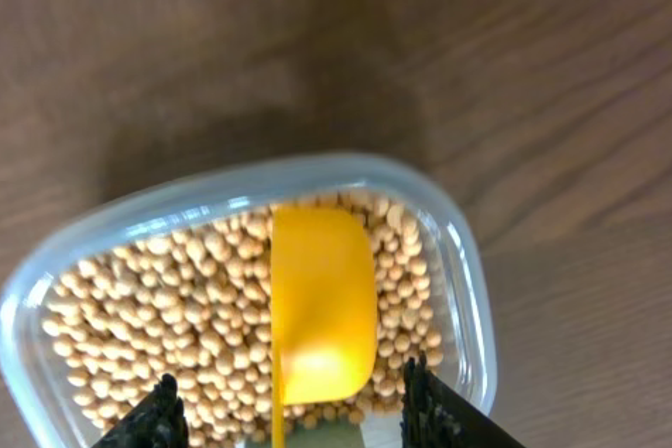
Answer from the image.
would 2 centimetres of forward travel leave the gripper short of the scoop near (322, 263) Yes.
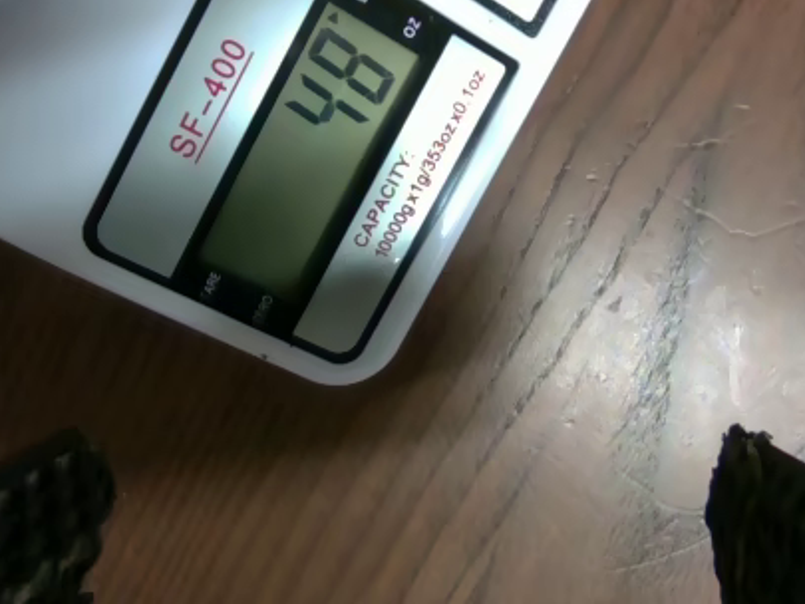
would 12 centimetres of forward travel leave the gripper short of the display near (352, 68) No.
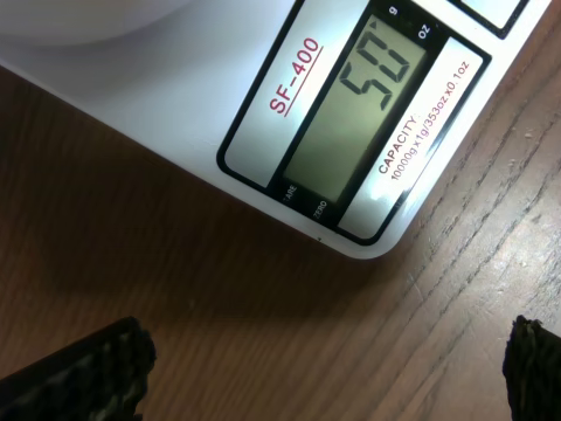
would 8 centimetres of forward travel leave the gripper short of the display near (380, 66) No.
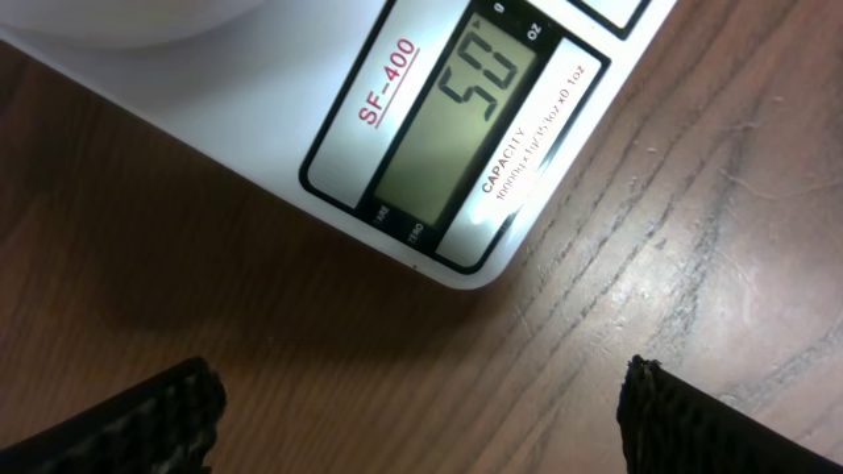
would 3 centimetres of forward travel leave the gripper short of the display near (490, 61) Yes.
